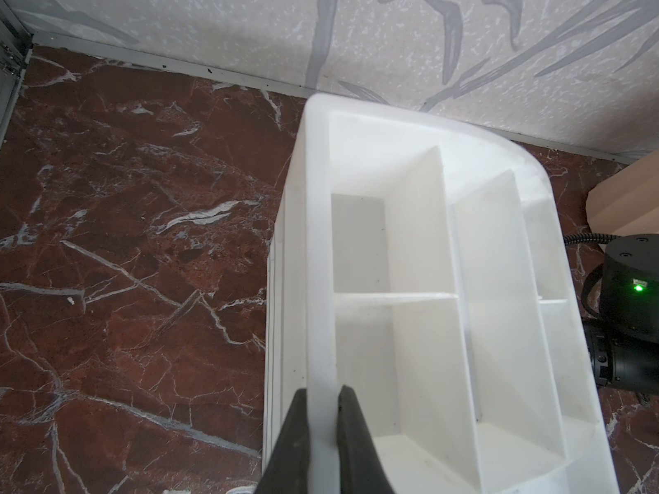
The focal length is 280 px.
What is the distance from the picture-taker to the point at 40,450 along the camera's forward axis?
0.26 metres

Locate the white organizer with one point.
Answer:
[414, 239]

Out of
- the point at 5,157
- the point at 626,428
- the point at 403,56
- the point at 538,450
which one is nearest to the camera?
the point at 538,450

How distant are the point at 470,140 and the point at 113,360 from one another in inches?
14.34

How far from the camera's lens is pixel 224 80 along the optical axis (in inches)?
15.55

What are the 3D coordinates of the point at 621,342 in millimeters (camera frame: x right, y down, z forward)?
(244, 75, 235)

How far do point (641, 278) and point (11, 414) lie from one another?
541mm

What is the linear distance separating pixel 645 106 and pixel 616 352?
0.51 m

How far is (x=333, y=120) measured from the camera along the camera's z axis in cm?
10.9

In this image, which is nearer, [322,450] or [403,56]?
[322,450]

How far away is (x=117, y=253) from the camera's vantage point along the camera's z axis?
307 mm

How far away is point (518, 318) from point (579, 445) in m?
0.08

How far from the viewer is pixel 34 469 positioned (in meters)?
0.25

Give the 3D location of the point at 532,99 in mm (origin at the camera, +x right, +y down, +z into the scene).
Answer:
(344, -235, 475)

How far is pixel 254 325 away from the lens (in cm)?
32.8

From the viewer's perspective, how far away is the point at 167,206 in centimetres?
33.3

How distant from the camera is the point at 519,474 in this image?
11.2 cm

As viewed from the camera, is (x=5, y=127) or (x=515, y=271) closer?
(x=515, y=271)
